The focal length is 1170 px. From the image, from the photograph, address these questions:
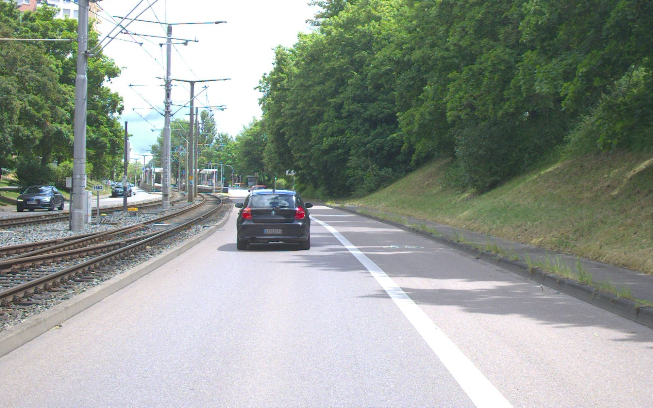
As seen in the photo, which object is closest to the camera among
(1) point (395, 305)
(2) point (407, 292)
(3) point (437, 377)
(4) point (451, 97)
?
(3) point (437, 377)

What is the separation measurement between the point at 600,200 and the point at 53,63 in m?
51.0

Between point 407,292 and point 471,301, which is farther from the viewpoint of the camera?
point 407,292

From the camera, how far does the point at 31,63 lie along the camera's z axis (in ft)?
222

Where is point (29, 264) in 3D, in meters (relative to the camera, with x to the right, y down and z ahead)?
(-5.19, 1.12, 20.49)

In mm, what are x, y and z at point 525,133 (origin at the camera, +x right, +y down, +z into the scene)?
(8802, -2870, 51047)

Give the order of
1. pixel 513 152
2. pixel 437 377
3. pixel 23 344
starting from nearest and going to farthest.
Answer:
1. pixel 437 377
2. pixel 23 344
3. pixel 513 152

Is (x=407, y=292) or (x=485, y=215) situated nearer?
(x=407, y=292)

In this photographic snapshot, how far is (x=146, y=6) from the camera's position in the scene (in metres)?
35.4

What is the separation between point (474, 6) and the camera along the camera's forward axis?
1903 inches

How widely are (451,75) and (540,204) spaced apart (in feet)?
64.7

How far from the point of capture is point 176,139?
220 feet

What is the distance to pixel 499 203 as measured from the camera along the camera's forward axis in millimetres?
39560

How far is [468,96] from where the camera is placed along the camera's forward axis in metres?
45.9

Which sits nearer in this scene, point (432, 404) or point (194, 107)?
point (432, 404)

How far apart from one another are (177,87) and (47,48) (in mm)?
11392

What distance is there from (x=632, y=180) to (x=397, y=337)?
20277 millimetres

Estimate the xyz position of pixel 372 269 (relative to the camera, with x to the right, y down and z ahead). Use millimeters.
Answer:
(864, 1237, 20827)

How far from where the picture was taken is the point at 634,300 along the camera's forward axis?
45.4 ft

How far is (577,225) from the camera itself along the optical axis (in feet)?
86.1

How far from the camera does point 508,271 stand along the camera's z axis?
69.3 ft

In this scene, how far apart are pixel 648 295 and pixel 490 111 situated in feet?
112

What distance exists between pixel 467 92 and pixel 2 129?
2648 cm
